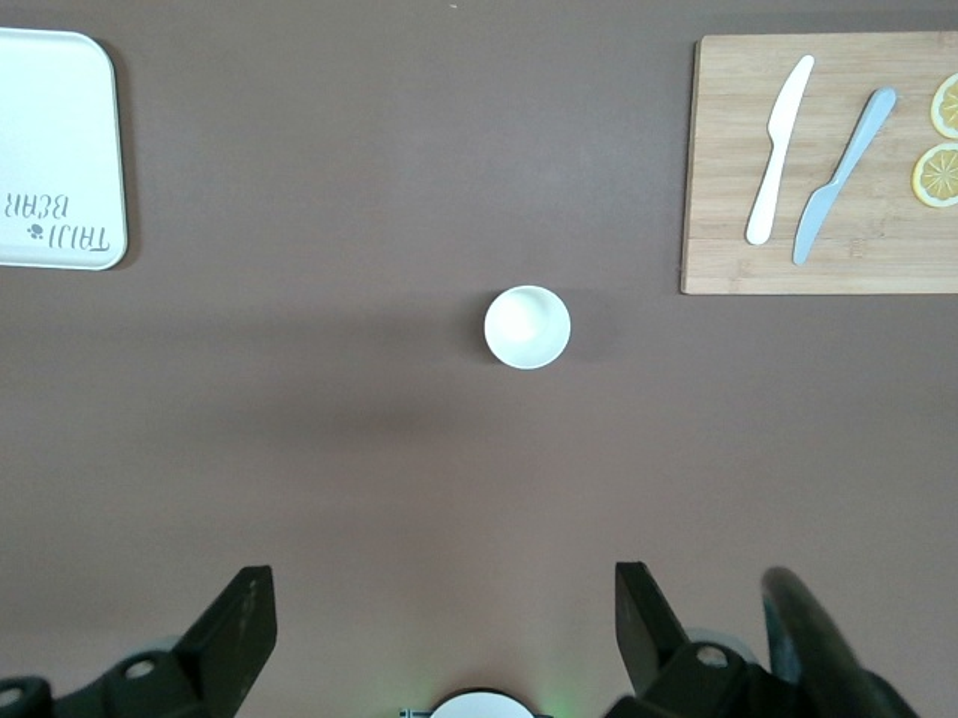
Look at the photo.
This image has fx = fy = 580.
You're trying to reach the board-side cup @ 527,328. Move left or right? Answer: right
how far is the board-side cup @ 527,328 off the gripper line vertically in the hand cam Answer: 1.7 in up
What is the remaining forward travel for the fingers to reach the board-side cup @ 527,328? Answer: 16.7 in
